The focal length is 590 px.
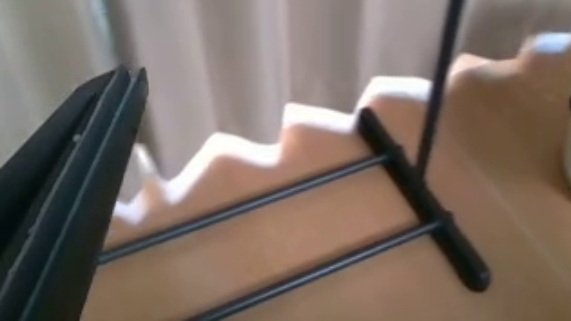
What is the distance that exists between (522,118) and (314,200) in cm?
46.9

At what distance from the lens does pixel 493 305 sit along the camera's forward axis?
3.026 ft

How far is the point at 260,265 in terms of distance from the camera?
97.6 cm

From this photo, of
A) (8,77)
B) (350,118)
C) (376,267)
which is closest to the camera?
(8,77)

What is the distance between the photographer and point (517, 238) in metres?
1.00

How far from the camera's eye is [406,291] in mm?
941

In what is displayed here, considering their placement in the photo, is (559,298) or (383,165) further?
(383,165)

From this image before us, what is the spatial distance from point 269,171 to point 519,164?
0.47m

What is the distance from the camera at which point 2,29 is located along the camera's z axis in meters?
0.79

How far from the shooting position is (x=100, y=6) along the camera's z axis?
0.76 metres

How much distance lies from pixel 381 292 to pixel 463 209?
22.4cm

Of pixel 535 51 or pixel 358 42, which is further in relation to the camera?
pixel 535 51

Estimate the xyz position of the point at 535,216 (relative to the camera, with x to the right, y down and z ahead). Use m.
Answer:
(0.435, 0.097, 1.023)

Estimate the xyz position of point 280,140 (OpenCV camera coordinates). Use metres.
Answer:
(-0.009, -0.040, 1.154)

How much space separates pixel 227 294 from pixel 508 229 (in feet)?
1.58

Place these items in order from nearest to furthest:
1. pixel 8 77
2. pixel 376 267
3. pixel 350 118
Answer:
pixel 8 77 → pixel 376 267 → pixel 350 118

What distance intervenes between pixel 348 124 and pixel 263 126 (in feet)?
0.64

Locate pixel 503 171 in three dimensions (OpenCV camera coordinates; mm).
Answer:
(405, 20, 1091)

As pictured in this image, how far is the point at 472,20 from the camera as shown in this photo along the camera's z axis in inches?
45.90

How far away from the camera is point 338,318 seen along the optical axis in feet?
3.00

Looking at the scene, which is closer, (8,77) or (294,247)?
(8,77)

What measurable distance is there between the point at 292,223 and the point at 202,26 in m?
0.36

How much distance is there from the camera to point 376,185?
42.35 inches
